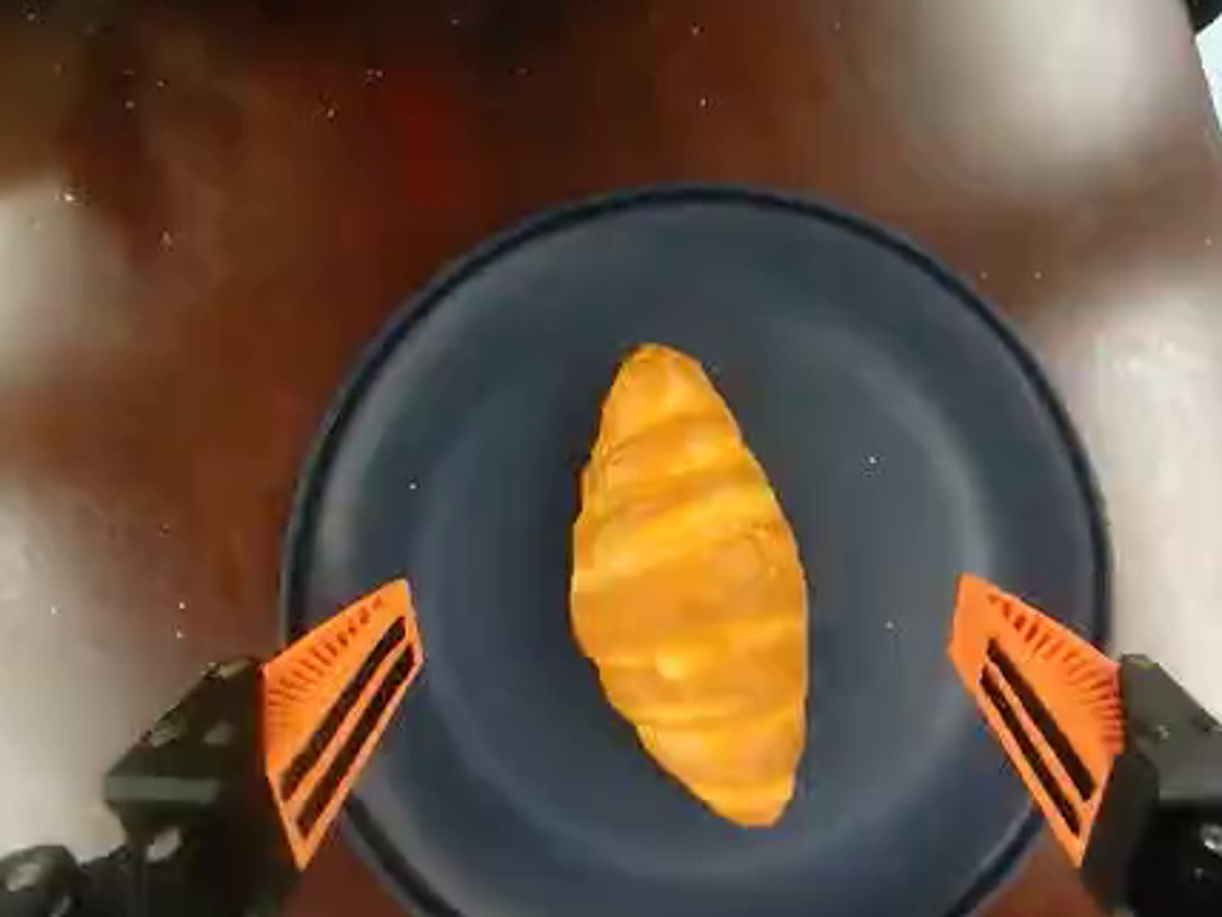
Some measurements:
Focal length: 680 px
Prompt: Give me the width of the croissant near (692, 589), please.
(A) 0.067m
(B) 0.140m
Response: A

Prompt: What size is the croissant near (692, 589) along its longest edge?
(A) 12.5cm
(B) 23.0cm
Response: A

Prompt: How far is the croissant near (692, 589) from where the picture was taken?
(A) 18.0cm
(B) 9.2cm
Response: A

